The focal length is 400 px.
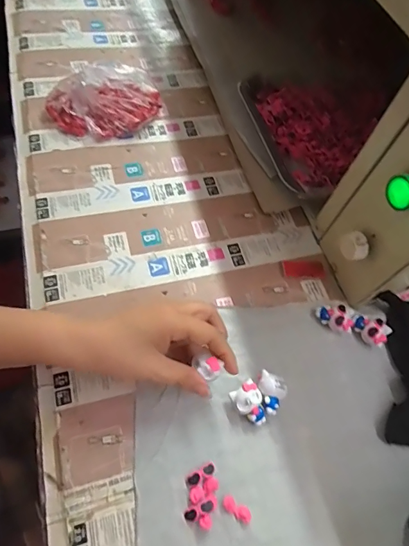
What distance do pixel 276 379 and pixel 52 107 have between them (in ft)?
1.302

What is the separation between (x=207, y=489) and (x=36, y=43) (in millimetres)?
588

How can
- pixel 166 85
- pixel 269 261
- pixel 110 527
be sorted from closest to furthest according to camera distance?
pixel 110 527
pixel 269 261
pixel 166 85

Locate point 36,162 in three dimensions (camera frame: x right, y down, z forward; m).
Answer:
(-0.193, -0.127, 0.448)

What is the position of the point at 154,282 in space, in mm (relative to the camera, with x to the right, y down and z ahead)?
(-51, 10, 402)

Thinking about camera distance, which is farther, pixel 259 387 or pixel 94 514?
pixel 259 387

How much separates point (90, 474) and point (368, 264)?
0.993 feet

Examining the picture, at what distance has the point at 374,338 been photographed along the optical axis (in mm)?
388

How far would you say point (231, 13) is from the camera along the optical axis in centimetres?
59.6

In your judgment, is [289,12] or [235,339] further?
[289,12]

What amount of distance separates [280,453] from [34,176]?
0.372 meters

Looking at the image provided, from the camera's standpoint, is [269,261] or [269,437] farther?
[269,261]

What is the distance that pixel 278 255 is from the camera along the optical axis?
0.438 metres

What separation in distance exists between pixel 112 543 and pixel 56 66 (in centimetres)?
54.4

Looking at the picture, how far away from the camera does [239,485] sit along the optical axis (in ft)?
1.076

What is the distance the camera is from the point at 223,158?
0.493 metres

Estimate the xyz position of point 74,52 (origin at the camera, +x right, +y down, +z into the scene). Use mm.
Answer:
(-181, -308, 540)

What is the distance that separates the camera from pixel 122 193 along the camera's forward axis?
1.462ft

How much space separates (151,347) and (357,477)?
0.679ft

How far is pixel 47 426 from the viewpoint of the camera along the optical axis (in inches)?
13.05

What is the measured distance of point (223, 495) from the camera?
321mm

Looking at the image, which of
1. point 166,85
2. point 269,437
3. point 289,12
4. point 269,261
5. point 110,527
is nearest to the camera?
point 110,527

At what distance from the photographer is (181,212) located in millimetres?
446
